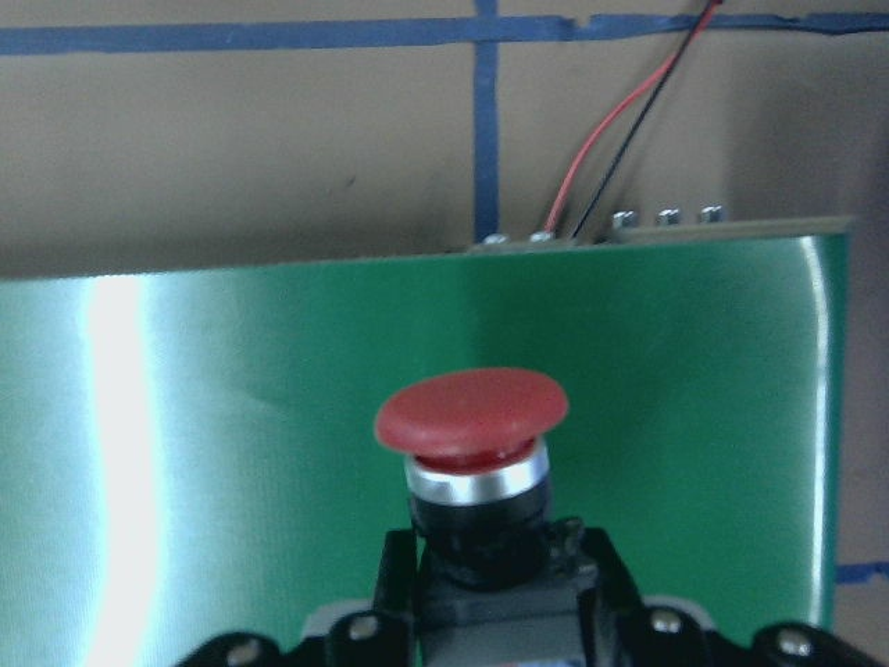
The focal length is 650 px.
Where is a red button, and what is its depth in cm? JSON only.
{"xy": [464, 423], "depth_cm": 13.8}
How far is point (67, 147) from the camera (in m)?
0.26
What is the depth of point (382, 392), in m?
0.20
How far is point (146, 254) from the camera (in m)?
0.26
